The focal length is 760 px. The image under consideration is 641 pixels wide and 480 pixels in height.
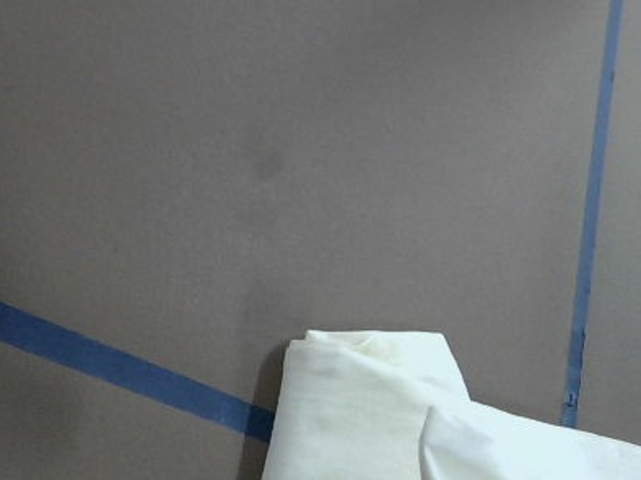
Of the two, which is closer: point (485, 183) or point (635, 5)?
point (485, 183)

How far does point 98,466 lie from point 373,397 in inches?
3.92

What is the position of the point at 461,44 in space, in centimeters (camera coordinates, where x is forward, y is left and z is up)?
(34.3, -6.2, 8.6)

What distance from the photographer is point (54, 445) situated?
0.199 m

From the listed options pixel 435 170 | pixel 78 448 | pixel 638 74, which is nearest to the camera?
pixel 78 448

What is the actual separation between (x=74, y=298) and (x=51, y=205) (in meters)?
0.028

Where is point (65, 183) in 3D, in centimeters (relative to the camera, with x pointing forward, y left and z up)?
(21.9, 7.5, 1.7)

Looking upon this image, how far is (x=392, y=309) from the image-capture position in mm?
285

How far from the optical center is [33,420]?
0.198 metres

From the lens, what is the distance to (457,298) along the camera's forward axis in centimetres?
30.8

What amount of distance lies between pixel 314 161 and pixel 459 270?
79 millimetres

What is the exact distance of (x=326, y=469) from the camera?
24.7 cm

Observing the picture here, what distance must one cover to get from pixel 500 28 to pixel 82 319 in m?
0.246

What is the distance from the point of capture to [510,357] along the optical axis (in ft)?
1.051

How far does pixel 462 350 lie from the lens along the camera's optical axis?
30.4 cm

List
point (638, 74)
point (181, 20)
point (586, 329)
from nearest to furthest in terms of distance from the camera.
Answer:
point (181, 20) → point (586, 329) → point (638, 74)

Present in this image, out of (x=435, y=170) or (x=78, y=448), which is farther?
(x=435, y=170)

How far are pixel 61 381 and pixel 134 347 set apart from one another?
0.95 inches

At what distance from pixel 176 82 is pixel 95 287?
7.6 centimetres

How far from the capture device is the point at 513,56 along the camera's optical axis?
0.365m

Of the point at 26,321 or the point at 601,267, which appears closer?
the point at 26,321

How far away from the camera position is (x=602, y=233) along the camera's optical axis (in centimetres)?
37.9

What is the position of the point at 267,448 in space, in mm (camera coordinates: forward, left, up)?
(242, 17, -67)
